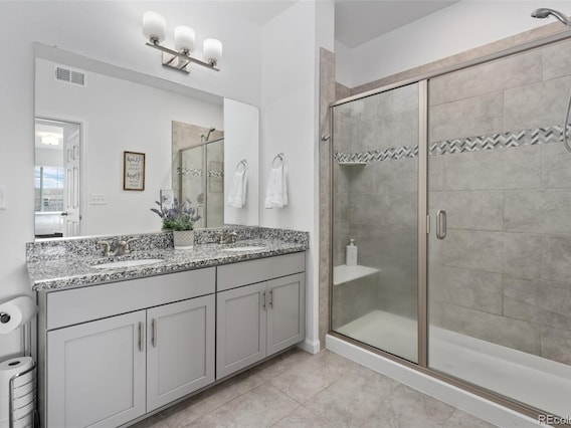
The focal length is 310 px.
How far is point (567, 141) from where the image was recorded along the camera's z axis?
1.52 meters

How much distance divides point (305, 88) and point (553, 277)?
6.53 ft

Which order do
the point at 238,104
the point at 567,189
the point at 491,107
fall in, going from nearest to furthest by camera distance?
the point at 567,189 → the point at 491,107 → the point at 238,104

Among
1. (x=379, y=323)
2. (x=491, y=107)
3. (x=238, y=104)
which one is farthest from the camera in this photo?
(x=238, y=104)

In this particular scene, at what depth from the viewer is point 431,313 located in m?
1.93

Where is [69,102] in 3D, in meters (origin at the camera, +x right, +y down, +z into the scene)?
(-1.25, -0.64, 1.76)

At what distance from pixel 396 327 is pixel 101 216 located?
2.04 meters

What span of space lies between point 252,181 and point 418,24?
2.02m

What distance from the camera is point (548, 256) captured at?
5.66 feet

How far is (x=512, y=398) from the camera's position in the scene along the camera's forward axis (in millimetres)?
1612

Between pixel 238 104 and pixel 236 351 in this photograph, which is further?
pixel 238 104

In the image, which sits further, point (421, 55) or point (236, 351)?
point (421, 55)

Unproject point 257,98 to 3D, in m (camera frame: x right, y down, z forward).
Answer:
(-0.25, -1.02, 2.72)

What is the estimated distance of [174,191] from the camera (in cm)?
220

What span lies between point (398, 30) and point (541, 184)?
6.56 ft

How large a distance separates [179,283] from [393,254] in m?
1.38

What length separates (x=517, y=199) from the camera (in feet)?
5.69

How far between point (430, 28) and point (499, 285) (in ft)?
7.11

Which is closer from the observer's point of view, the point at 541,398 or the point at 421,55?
the point at 541,398

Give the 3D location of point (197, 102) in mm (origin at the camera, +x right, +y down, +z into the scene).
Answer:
(-668, -842, 2327)

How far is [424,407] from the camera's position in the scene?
1.75 metres

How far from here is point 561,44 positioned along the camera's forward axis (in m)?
1.47

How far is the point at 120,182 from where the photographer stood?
196 centimetres
